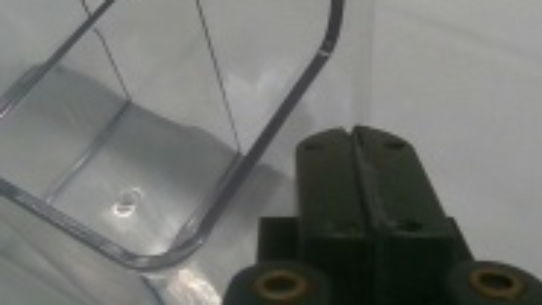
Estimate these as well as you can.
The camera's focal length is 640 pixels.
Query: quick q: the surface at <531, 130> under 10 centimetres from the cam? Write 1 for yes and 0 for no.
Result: 0
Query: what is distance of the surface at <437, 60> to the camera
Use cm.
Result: 20.1
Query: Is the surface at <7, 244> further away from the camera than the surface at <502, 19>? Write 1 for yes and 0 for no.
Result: 0
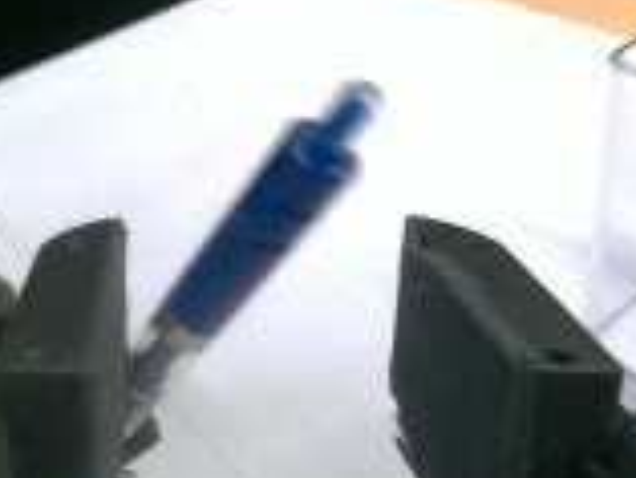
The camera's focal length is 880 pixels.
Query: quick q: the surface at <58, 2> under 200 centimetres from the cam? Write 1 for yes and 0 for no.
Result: 1
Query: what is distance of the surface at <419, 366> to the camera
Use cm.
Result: 9.4
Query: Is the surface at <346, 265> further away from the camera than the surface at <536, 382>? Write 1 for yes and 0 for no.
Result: 1
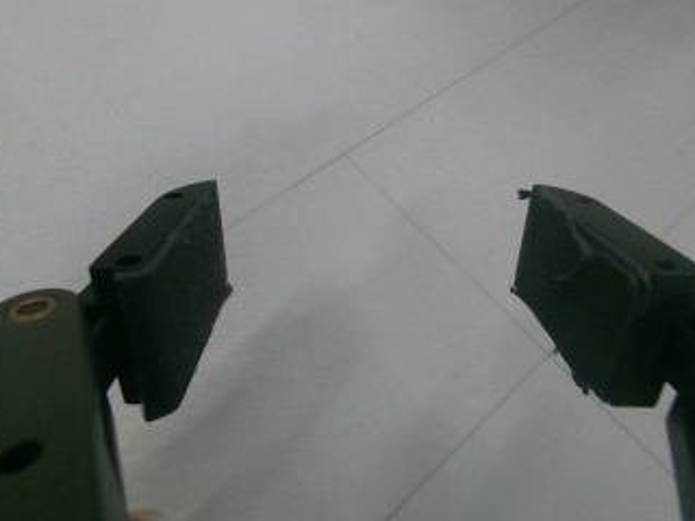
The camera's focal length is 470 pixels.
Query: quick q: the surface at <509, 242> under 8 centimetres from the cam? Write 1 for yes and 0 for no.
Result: 0
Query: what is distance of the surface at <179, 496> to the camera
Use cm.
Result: 11.5
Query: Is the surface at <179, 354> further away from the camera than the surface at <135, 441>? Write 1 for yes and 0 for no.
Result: 0
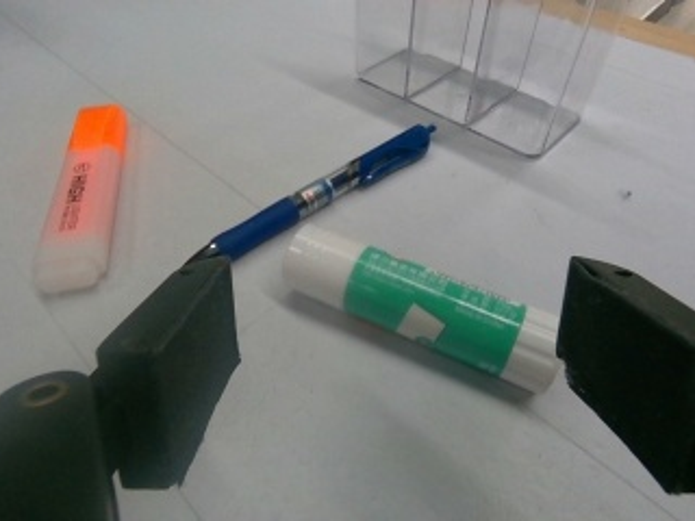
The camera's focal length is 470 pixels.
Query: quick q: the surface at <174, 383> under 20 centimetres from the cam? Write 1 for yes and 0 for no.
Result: 1
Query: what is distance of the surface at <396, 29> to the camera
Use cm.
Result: 25.9
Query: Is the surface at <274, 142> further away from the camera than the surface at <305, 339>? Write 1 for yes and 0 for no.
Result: 1
